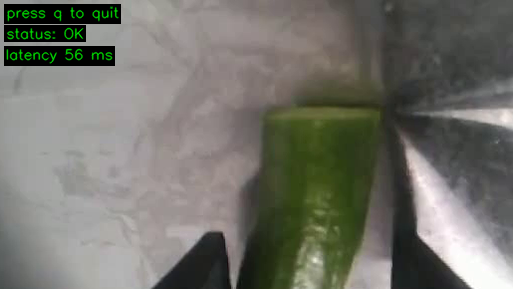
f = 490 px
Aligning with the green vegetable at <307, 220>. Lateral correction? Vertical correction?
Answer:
0.1 centimeters left / 2.1 centimeters up
